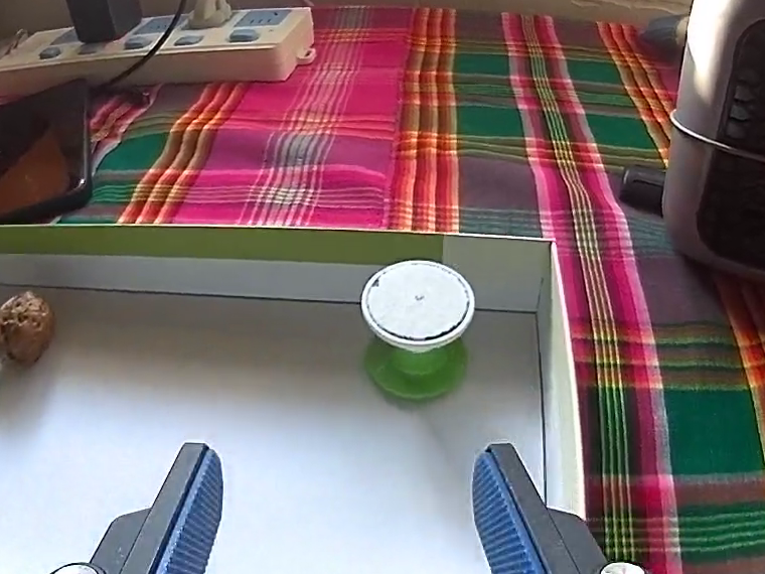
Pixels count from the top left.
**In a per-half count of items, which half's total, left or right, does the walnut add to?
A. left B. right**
A

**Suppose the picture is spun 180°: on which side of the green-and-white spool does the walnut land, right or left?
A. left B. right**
B

